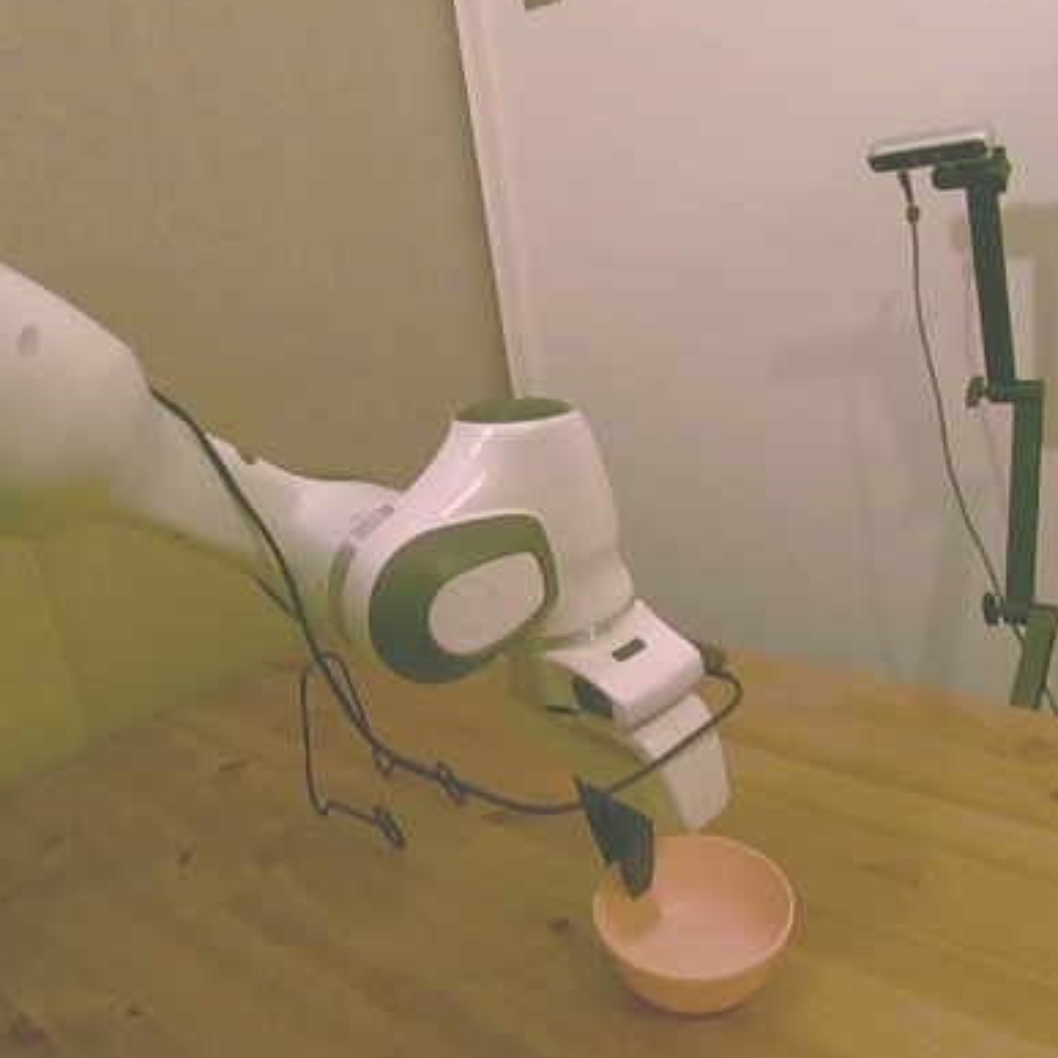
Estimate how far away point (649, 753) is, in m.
0.595
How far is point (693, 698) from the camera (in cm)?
61.5
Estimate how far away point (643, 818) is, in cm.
69.4
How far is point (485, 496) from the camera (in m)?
0.572
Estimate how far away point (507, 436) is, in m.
0.581
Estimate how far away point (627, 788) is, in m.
0.645
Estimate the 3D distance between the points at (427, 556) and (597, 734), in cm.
18.7
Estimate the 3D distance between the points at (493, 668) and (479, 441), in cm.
21.4
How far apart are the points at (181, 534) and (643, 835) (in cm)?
35.0
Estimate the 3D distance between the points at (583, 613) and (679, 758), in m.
0.097
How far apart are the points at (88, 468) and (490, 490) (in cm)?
20.4
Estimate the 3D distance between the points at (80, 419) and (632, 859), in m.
0.452
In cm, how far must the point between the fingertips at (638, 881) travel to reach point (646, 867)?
2.0
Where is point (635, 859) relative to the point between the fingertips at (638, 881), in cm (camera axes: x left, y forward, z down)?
0.3, -2.3, -2.4
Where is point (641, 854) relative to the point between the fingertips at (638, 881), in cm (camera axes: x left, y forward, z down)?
-0.1, -2.1, -2.6
